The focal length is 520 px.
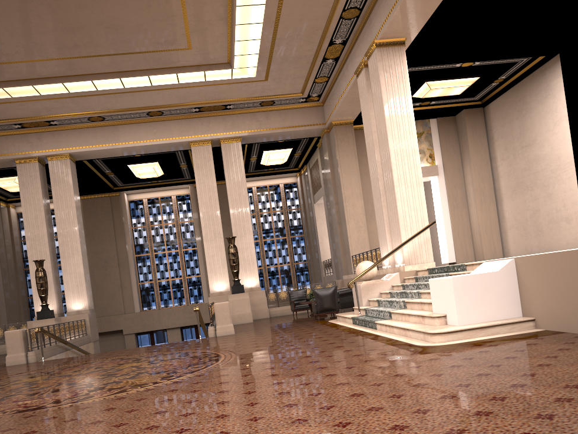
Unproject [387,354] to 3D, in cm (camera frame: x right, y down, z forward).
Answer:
(121, 167, 622)

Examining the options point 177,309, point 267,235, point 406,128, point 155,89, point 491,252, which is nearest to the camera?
point 406,128

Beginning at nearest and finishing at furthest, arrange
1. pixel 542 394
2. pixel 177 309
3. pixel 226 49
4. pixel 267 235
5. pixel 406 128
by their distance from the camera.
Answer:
pixel 542 394
pixel 406 128
pixel 226 49
pixel 177 309
pixel 267 235

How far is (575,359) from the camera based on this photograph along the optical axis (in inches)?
178

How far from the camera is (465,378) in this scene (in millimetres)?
4345

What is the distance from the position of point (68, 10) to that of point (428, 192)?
1740cm

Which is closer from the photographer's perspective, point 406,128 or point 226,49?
point 406,128

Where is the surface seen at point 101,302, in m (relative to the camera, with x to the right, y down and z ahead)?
(-8.66, 3.93, 23.54)

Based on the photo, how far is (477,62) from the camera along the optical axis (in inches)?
601

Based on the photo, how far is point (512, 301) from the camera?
7042 millimetres

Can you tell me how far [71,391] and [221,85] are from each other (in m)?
11.7

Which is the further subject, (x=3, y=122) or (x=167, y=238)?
(x=167, y=238)

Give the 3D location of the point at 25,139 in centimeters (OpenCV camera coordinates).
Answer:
(-870, -253, 1750)

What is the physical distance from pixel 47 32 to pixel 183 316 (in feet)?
46.7

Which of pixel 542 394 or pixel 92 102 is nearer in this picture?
pixel 542 394

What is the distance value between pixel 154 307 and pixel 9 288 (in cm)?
624

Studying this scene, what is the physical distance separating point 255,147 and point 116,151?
5.29m

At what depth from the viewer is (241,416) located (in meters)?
3.99

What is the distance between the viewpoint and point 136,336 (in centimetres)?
2373

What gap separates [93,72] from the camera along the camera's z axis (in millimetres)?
14678

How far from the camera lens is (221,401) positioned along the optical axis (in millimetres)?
4683

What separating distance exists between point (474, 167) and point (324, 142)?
535cm

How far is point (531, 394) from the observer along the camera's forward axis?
3558mm
